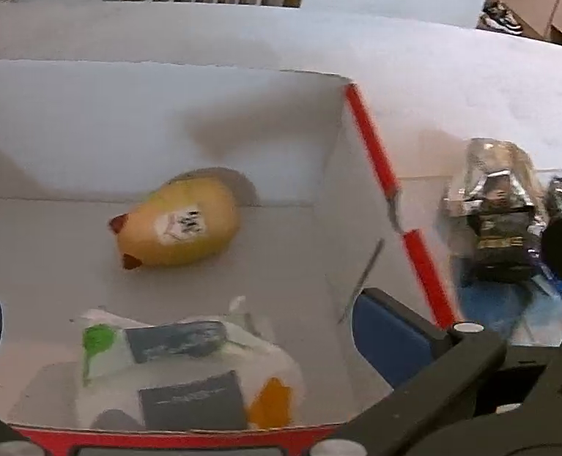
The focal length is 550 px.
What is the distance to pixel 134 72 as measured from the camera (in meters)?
0.29

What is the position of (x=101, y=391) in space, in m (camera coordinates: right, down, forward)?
(-0.076, 0.074, 0.226)

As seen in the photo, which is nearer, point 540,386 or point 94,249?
point 540,386

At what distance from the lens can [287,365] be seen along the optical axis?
0.25 meters

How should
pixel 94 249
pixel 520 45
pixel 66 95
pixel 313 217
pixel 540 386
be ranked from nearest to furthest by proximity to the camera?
pixel 540 386, pixel 66 95, pixel 94 249, pixel 313 217, pixel 520 45

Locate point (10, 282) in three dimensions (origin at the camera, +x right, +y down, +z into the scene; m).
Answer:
(-0.158, 0.036, 0.296)

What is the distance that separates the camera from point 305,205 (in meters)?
0.39

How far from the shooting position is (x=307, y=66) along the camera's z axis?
1.767 feet

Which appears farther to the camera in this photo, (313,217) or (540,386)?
(313,217)

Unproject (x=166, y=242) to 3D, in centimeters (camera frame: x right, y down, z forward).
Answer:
(-6.3, 0.8, 30.1)

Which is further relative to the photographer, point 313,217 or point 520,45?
point 520,45

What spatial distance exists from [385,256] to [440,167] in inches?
8.92

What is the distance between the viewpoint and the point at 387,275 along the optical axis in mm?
268

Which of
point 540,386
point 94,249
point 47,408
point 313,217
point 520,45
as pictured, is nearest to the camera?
point 540,386

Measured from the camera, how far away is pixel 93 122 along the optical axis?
0.31 meters

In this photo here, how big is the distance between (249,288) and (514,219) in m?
0.20

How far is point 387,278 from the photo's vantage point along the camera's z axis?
266 mm

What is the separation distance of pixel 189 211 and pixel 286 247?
0.267 ft

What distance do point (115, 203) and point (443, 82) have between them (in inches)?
15.48

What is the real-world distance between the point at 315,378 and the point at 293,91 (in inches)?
6.54

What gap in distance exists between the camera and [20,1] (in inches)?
42.44

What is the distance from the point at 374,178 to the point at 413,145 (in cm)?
21.6

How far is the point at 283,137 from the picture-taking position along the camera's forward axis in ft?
1.12
